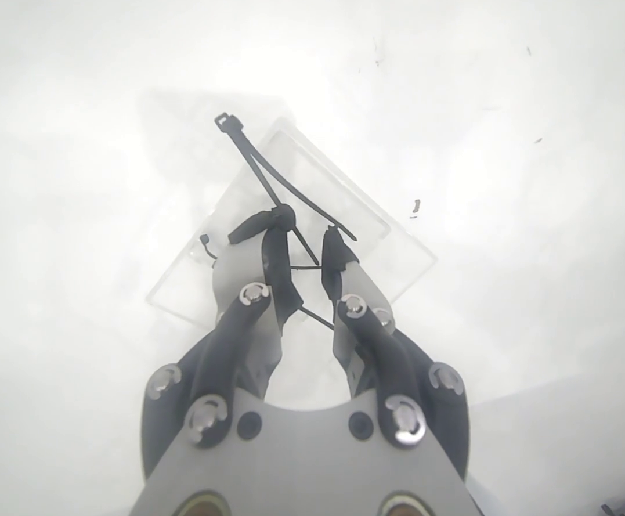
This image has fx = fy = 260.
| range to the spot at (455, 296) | 7.5in |
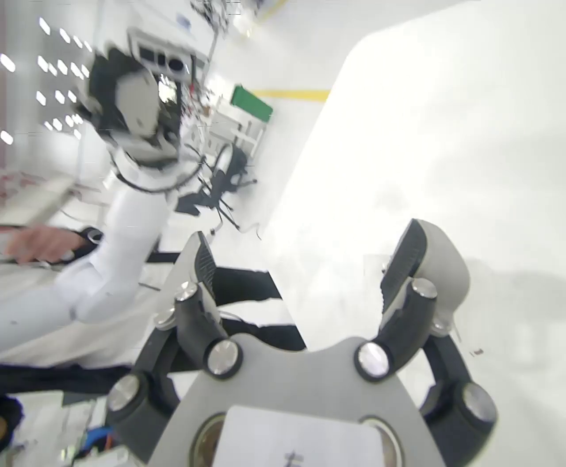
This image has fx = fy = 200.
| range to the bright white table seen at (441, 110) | 10.9in |
